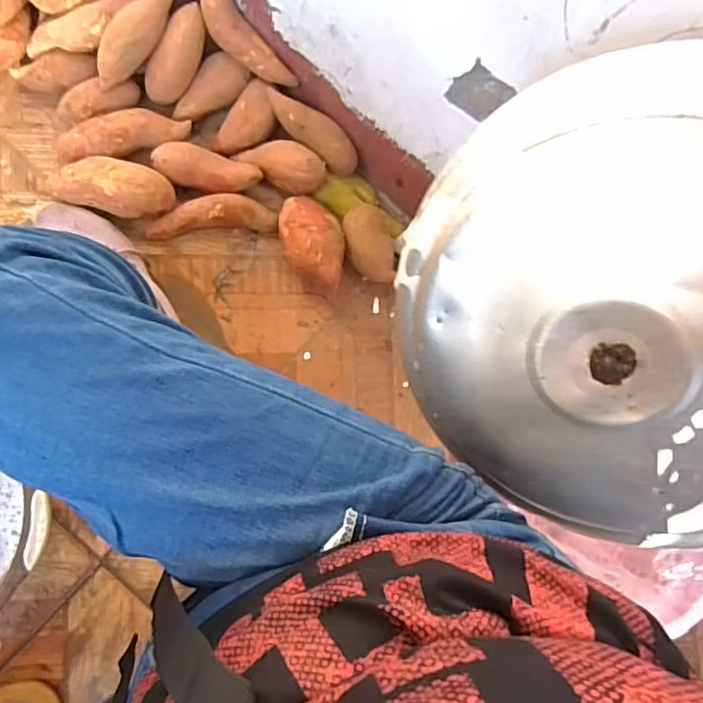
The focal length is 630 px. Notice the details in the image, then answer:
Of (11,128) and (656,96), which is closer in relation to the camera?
(656,96)

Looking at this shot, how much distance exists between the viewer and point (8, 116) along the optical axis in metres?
0.792

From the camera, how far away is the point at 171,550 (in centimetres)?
36.4

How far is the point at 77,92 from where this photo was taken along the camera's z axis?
0.770 meters

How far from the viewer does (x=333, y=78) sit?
76.7cm

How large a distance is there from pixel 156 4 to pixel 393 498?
0.665m

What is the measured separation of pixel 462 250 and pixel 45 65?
2.099 ft

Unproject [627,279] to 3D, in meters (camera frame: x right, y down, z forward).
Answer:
(0.164, -0.041, 0.398)

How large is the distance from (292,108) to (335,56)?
0.094 metres

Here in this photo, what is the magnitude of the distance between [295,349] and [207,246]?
0.590 ft

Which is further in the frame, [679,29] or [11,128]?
[11,128]

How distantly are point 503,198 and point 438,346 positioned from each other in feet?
0.376

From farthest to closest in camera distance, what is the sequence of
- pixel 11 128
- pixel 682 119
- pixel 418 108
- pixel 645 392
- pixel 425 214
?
pixel 11 128
pixel 418 108
pixel 425 214
pixel 645 392
pixel 682 119

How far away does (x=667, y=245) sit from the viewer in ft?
1.257

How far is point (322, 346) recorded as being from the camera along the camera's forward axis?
847 mm

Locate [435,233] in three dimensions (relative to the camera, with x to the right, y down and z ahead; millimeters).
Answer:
(58, -82, 463)

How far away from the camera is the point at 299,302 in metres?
0.843

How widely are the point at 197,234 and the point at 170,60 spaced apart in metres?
0.206

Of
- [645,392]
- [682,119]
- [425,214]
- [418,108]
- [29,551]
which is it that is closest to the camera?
[682,119]

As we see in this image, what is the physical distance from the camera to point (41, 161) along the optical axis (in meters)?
0.785

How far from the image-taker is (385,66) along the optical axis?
698 mm

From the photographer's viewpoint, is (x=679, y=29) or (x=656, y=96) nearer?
(x=656, y=96)

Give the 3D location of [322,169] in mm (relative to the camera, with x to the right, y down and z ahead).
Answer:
(-40, -230, 822)
